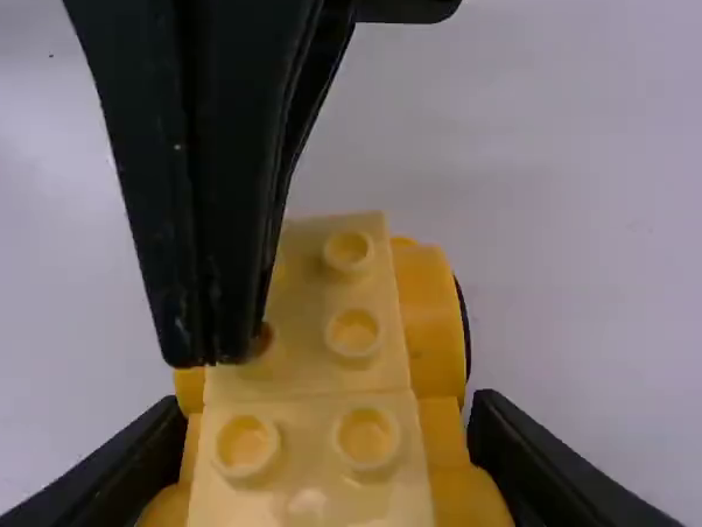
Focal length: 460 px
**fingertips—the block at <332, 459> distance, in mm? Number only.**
33

